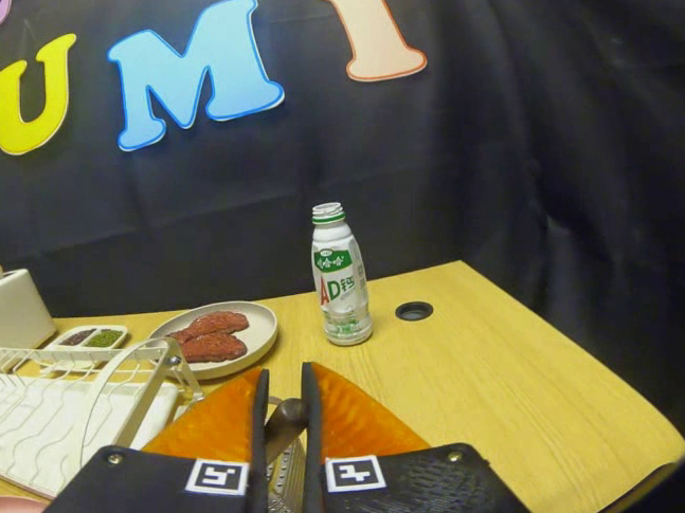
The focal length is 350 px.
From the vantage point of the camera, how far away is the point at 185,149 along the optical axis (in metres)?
0.569

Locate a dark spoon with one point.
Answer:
(283, 422)

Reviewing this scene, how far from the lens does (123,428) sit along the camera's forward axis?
0.187m

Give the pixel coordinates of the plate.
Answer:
(6, 512)

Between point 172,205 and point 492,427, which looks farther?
point 172,205

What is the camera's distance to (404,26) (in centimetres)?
54.4

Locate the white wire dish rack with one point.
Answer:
[44,414]

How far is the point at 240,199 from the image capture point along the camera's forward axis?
1.989ft

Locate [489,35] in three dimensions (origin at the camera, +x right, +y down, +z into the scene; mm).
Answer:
(348, -528, 553)

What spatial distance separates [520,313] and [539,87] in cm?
52.3

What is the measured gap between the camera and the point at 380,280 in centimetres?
67.0

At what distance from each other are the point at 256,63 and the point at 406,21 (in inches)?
12.81

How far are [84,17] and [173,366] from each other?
2.879 ft

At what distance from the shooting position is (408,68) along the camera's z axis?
1.873ft

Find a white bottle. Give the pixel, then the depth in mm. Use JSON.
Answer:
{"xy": [340, 275], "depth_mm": 400}

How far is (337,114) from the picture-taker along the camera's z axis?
1.909 ft

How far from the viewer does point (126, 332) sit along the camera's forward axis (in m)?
0.500

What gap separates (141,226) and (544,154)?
0.860 metres

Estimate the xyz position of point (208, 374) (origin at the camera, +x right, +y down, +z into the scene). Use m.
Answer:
(-0.155, 0.167, 0.372)

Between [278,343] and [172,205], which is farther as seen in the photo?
[172,205]

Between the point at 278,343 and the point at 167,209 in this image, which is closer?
the point at 278,343
